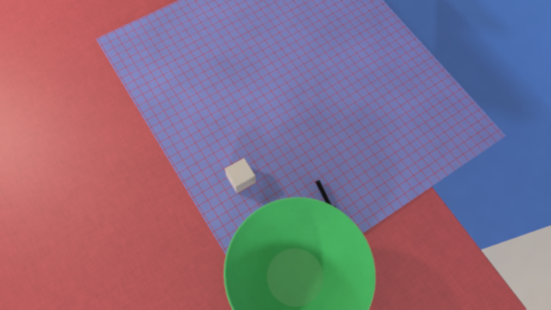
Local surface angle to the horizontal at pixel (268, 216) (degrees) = 57°
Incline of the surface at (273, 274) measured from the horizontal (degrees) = 0°
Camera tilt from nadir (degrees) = 22°
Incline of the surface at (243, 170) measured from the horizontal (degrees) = 0°
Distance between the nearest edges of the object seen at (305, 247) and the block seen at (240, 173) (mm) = 50 mm
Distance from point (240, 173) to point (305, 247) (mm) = 102 mm
